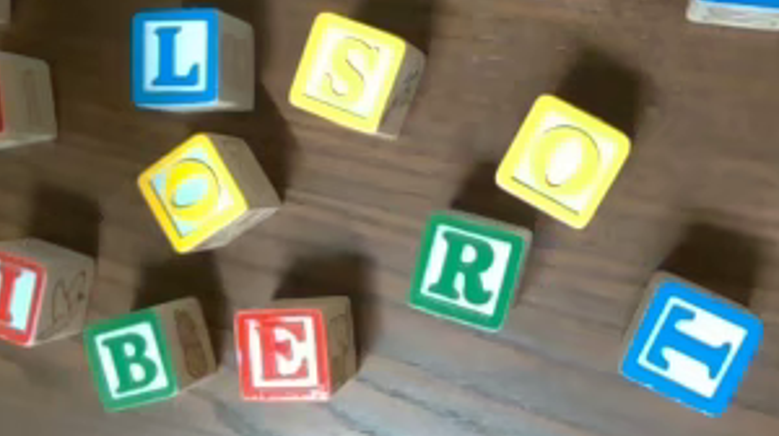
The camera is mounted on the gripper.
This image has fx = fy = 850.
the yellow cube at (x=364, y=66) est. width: 3.6 cm
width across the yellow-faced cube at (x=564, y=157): 3.0 cm
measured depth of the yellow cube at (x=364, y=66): 25.4 cm
